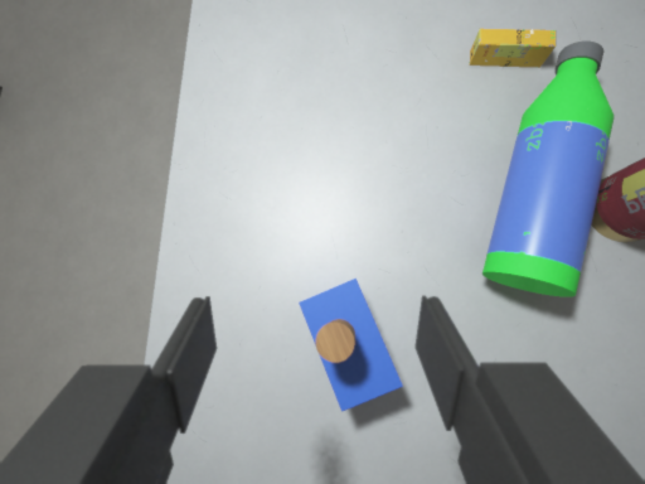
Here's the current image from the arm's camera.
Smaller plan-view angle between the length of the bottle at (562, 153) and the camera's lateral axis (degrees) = 72
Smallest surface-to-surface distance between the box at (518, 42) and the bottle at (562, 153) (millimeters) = 7
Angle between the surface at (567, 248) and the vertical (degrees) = 73
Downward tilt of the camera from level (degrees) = 78
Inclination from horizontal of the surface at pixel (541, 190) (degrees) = 30
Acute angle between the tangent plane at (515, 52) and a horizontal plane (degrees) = 89
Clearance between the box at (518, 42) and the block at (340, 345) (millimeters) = 221
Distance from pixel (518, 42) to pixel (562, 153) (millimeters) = 115
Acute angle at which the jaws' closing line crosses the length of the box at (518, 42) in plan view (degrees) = 7
